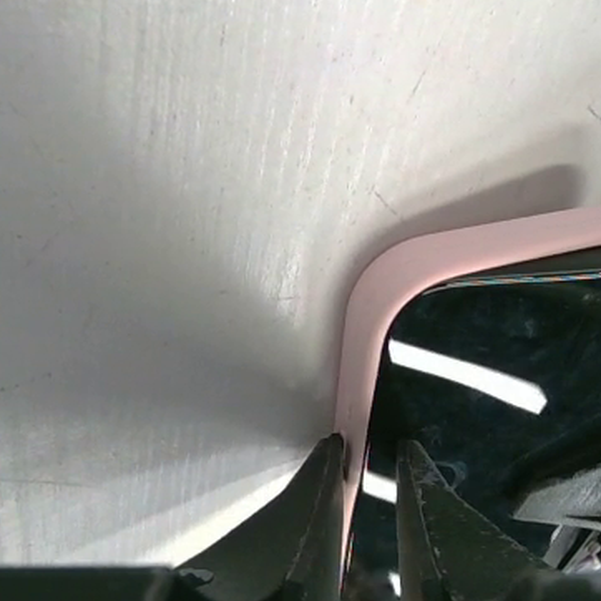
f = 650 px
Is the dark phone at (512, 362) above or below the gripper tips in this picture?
In the picture, the dark phone at (512, 362) is above the gripper tips.

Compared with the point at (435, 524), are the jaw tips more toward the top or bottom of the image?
The jaw tips are closer to the top edge than the point at (435, 524).

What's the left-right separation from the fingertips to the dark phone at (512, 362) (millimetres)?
About 29 millimetres right, I think.

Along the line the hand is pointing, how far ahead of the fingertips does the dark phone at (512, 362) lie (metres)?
0.006 metres more.

